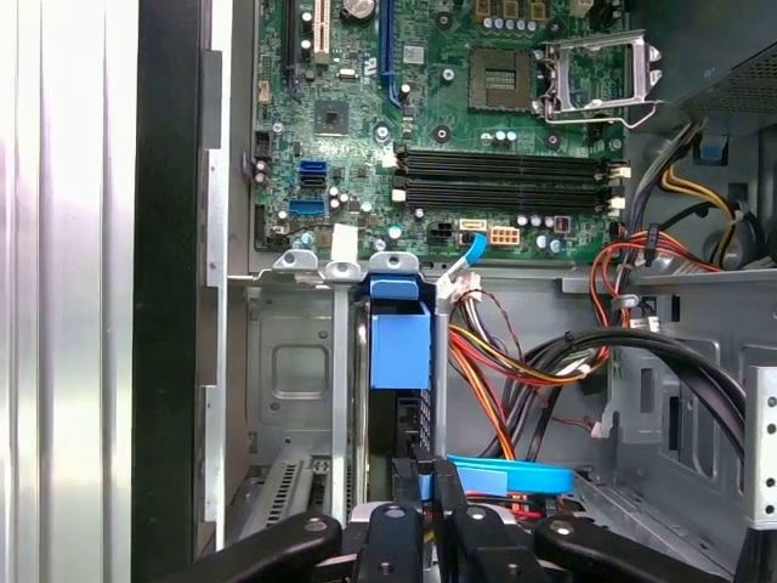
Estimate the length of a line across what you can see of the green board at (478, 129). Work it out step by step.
Physical span ≈ 24.3 cm
Opposite edges: (256, 129), (620, 129)
Span in the image = 620 - 256 = 364 px
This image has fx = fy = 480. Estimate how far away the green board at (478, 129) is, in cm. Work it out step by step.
Distance = focal length * physical span / span in the image = 480 * 24.3 / 364 = 32.0 cm
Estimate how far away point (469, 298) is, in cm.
31.2
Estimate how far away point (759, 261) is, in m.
0.328
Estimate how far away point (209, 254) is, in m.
0.155
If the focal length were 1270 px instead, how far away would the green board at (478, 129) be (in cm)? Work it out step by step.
Distance = focal length * physical span / span in the image = 1270 * 24.3 / 364 = 84.8 cm
